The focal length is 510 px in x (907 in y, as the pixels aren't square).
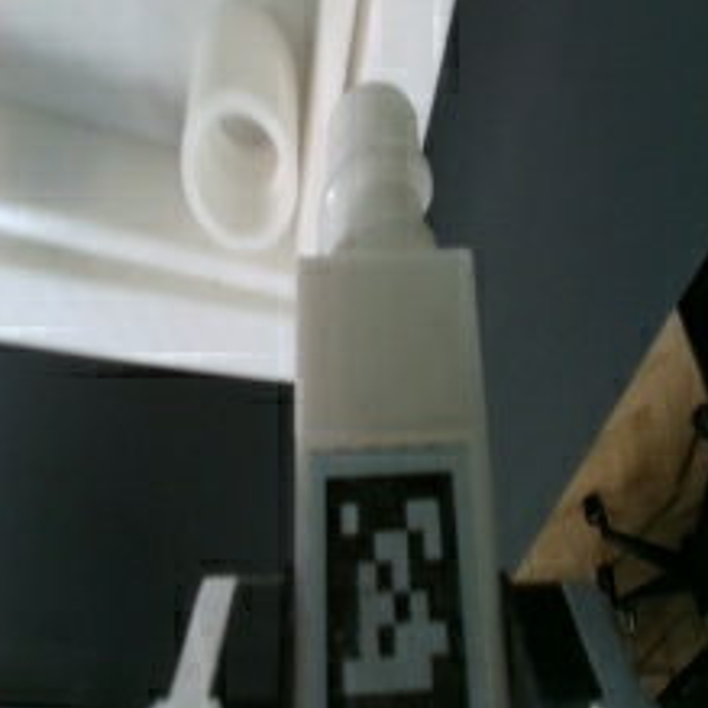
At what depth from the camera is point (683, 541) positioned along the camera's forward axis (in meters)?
1.970

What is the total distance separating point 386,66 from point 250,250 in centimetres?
5.4

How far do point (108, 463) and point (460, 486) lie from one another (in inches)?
8.58

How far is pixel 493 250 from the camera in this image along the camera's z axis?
0.206 meters

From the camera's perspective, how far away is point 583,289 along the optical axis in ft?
0.724

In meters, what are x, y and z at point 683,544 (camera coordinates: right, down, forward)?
(1.272, 0.414, 1.962)

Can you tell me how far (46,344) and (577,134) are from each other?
7.30 inches

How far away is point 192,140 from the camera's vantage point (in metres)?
0.138

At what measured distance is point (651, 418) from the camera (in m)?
1.636

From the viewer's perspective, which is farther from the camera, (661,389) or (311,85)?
(661,389)

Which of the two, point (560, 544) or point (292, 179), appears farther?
point (560, 544)

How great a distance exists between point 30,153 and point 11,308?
29mm

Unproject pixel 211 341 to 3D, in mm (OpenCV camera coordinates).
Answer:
(-48, -2, 172)

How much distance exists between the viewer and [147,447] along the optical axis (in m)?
0.245

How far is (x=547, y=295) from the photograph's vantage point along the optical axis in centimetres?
22.1

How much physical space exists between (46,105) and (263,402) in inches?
4.37

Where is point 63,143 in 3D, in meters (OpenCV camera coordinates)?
(-0.087, -0.035, 0.154)

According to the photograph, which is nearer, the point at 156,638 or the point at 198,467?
the point at 198,467

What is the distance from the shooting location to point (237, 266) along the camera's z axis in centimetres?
16.4

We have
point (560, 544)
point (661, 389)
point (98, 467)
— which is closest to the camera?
point (98, 467)

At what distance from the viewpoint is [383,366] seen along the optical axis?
0.262 ft

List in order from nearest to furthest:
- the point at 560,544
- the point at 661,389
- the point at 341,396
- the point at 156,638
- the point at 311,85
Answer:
the point at 341,396, the point at 311,85, the point at 156,638, the point at 661,389, the point at 560,544
